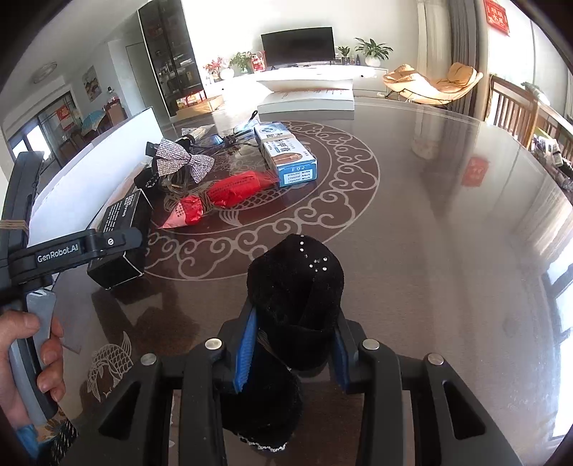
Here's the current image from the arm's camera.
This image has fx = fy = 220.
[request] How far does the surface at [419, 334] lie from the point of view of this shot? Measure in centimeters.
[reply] roughly 12.6cm
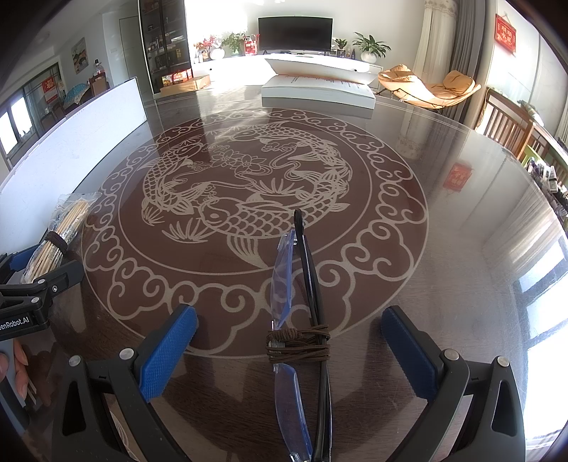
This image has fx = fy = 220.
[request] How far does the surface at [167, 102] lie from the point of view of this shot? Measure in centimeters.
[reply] roughly 42.4cm
